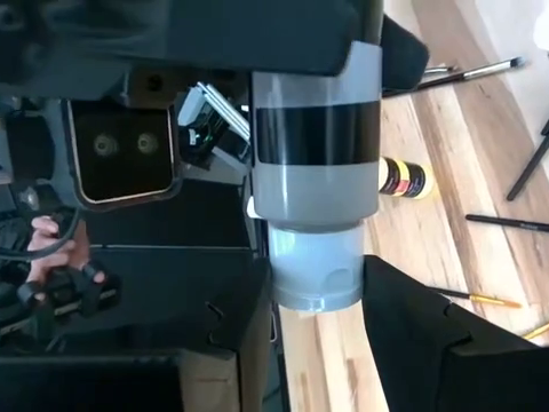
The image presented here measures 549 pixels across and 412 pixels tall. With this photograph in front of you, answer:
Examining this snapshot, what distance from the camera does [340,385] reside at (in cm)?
43.5

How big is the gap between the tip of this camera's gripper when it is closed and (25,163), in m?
0.117

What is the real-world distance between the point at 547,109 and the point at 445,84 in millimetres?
99

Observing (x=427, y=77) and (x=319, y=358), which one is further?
(x=319, y=358)

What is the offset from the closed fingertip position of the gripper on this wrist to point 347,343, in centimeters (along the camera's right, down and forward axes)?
(7.1, 14.2, 32.2)

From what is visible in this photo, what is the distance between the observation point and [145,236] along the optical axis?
7.087 ft

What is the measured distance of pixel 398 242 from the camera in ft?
1.243

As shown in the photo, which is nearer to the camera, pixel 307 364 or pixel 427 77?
pixel 427 77

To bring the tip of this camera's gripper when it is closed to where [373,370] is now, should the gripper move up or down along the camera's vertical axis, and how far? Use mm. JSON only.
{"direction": "down", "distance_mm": 156}

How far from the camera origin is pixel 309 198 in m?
0.090

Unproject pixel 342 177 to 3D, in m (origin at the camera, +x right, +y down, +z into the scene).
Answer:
(0.016, -0.007, 0.089)

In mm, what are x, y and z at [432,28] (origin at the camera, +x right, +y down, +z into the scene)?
(158, -177, 365)

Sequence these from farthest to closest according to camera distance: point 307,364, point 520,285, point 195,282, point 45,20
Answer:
point 195,282, point 307,364, point 520,285, point 45,20

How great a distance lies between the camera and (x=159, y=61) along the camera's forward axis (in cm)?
7.6

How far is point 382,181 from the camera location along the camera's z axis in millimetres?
321

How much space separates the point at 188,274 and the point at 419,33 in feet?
6.364

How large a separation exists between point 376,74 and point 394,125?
0.335 metres

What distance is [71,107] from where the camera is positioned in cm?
12.7

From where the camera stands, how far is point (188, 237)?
226.5cm

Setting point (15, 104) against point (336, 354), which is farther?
point (336, 354)

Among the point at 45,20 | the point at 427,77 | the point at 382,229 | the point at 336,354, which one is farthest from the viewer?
the point at 336,354

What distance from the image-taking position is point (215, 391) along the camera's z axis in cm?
4.7

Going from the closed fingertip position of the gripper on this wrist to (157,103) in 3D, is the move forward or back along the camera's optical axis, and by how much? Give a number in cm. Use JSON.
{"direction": "forward", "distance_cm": 3.7}

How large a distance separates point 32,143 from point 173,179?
5.2 cm

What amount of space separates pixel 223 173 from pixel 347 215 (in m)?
2.892

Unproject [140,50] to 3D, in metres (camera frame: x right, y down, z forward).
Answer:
(-0.027, -0.032, 0.076)
